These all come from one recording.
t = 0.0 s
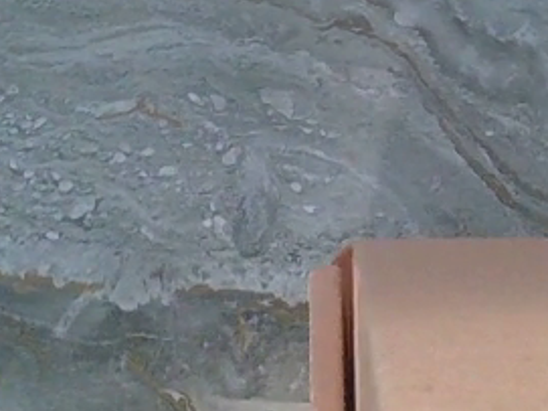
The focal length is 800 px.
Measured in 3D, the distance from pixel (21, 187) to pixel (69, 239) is 1.9 cm.
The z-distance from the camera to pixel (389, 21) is 22.5 cm.
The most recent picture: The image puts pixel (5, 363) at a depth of 17.7 cm.
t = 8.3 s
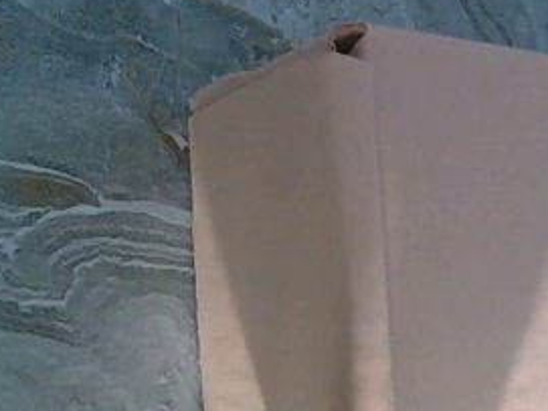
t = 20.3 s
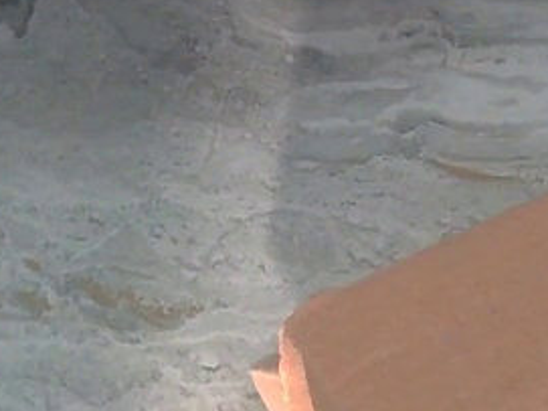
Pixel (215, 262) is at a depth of 21.6 cm.
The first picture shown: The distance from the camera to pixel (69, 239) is 19.1 cm.
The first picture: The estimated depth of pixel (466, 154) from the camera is 20.5 cm.
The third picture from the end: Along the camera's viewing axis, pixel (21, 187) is 19.7 cm out.
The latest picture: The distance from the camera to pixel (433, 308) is 10.3 cm.
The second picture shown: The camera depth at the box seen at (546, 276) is 11.0 cm.
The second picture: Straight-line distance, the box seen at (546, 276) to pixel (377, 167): 3.4 cm.
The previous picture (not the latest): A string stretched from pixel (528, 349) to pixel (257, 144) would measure 4.7 cm.
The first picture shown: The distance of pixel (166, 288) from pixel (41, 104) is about 6.1 cm.
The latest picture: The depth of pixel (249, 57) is 22.4 cm.
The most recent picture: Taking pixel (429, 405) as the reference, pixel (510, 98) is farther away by 13.4 cm.
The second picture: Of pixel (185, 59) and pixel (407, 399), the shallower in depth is pixel (407, 399).
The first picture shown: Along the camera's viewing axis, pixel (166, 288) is 18.6 cm out.
